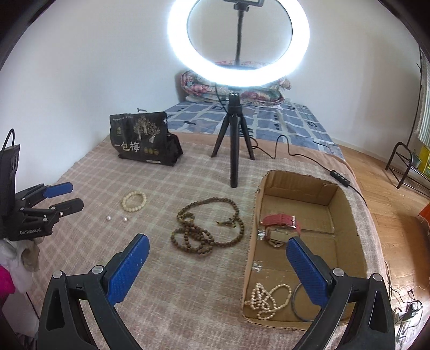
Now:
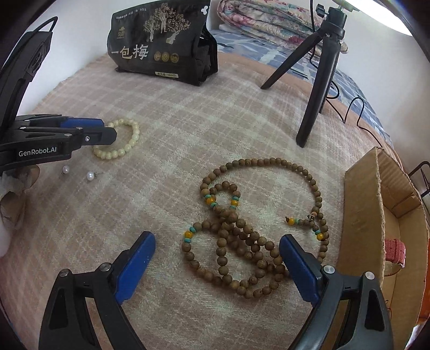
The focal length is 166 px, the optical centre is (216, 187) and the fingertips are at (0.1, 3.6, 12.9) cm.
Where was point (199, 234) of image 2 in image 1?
[177, 233]
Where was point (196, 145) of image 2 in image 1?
[174, 200]
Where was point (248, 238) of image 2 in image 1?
[197, 231]
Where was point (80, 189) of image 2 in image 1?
[120, 225]
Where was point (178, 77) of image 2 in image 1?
[160, 162]
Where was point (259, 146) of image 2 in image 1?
[204, 194]
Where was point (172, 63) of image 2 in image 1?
[155, 155]
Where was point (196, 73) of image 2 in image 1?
[170, 158]
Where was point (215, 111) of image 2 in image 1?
[182, 181]
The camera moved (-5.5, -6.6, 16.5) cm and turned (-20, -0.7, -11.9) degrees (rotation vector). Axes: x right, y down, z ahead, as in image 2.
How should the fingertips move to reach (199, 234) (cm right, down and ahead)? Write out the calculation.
Match in image 1: (177, 233)
Lens distortion: small
With the camera's turn undone = (177, 233) rotated by (20, 0.7, 11.9) degrees = (178, 166)
Parallax in y = 166 - 234 = -68 px
Pixels from centre = 166 - 187 = -21 px
Depth = (focal length · move down - pixels from centre · move ahead) / parallax = (166 · (-6.6) - (-21) · 16.5) / (-68) = (-1095.6 - (-346.5)) / (-68) = -749.1 / (-68) = 11.0 cm
Right of the camera = (x - centre x) · depth / focal length = (199 - 216) · 11.0 / 166 = -1.1 cm
Down from the camera = (y - centre y) · depth / focal length = (234 - 187) · 11.0 / 166 = 3.1 cm
Offset = (right, down, depth) - fingertips = (-1.1, 3.1, 11.0) - (0.1, 3.6, 12.9) = (-1.2, -0.5, -1.9) cm
Between the fingers? yes
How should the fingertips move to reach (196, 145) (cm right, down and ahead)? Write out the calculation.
Match in image 1: (174, 200)
Lens distortion: too large to triangulate
Depth by eye ≈ 15.6 cm
Right of the camera = (x - centre x) · depth / focal length = (196 - 216) · 15.6 / 166 = -1.9 cm
Down from the camera = (y - centre y) · depth / focal length = (145 - 187) · 15.6 / 166 = -3.9 cm
Offset = (right, down, depth) - fingertips = (-1.9, -3.9, 15.6) - (0.1, 3.6, 12.9) = (-2.0, -7.5, 2.7) cm
Between the fingers? no
